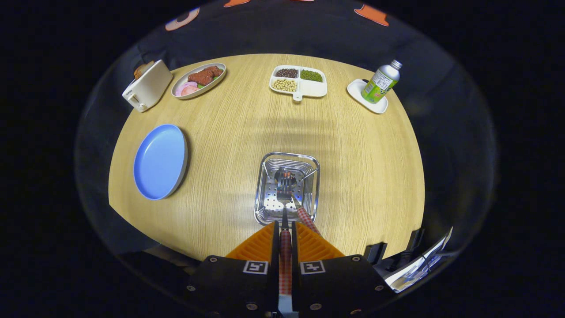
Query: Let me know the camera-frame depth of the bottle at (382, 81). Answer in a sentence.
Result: From the lens, the bottle at (382, 81) is about 24.2 centimeters away.
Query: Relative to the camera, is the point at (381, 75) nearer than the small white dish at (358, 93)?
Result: yep
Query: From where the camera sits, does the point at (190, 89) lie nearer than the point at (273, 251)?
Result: nope
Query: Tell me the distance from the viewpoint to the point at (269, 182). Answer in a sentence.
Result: The depth at the point at (269, 182) is 25.8 centimeters.
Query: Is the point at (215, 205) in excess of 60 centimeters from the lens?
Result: nope
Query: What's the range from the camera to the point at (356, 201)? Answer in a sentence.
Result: The distance between the lens and the point at (356, 201) is 25.5 centimeters.
